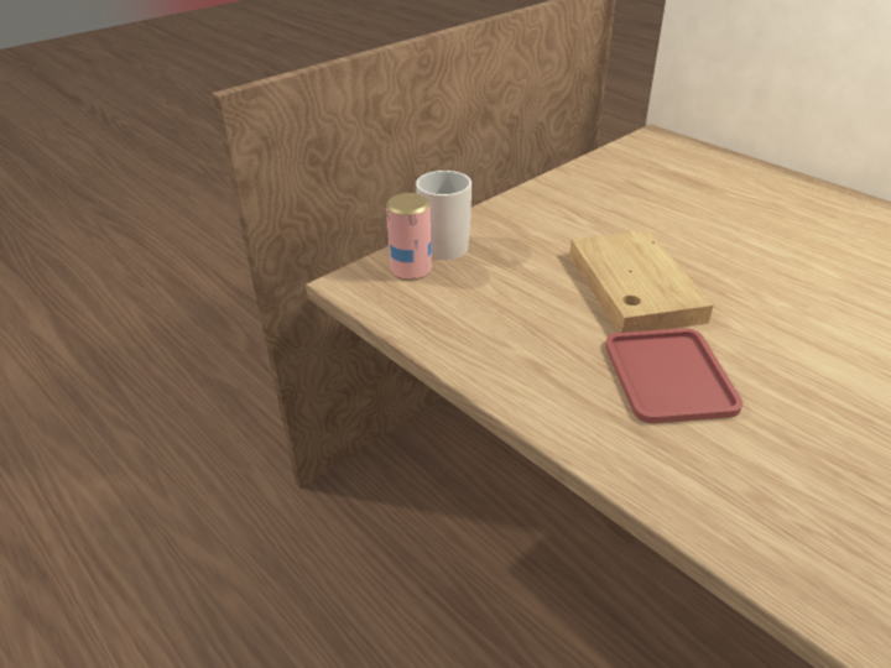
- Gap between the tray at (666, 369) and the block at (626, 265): 0.7 centimetres
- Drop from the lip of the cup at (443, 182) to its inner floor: 11.6 centimetres
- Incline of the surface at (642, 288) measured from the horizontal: 0°
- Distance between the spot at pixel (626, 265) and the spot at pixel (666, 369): 21.2 centimetres
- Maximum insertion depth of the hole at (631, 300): 1.5 centimetres
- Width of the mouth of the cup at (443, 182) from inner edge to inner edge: 8.1 centimetres
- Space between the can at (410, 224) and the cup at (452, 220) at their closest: 1.0 centimetres
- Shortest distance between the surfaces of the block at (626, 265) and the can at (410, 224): 22.9 centimetres
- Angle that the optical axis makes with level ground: 38°
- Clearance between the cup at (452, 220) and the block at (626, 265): 16.5 centimetres
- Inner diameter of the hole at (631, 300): 2.6 centimetres
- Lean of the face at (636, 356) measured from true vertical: 90°
